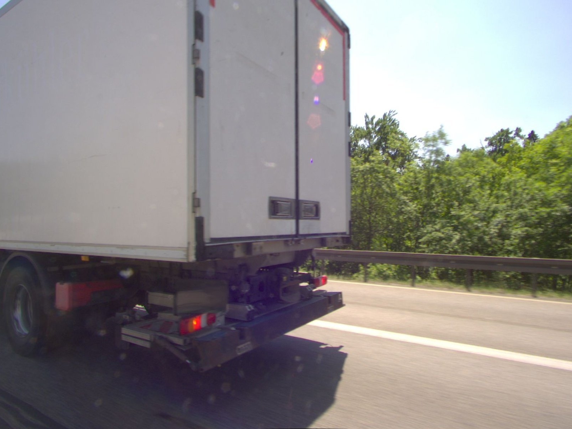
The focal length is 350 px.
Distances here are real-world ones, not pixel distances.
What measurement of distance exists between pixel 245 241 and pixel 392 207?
54.4 feet

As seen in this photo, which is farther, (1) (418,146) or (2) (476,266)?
(1) (418,146)

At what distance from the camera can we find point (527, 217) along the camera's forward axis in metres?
13.6

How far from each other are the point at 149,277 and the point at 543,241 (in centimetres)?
1802

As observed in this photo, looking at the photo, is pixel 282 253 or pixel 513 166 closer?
pixel 282 253

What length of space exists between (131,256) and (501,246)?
55.8 ft

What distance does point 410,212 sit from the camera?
1685 cm

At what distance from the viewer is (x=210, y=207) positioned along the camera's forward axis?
2.41 m

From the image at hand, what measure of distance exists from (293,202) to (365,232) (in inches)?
68.5

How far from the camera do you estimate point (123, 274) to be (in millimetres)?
4376

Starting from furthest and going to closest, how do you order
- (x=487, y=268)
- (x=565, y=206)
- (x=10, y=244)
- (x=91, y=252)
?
(x=565, y=206), (x=487, y=268), (x=10, y=244), (x=91, y=252)

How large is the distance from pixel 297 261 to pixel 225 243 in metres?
1.49

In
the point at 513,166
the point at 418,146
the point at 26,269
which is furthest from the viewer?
the point at 418,146

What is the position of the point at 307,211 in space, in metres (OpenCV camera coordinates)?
(0.20, -0.02, 3.23)

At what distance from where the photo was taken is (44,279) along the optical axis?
3.85 metres

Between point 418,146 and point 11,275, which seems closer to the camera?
point 11,275

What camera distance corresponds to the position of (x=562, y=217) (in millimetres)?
14182

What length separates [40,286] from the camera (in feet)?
12.5

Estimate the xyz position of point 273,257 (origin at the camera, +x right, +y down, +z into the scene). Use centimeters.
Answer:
(-10, 33, 282)

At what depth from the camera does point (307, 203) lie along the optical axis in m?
3.22

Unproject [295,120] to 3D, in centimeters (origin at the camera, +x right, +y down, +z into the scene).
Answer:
(9, -80, 312)

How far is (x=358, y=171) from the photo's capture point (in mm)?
4326

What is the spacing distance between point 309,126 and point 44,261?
3099 mm
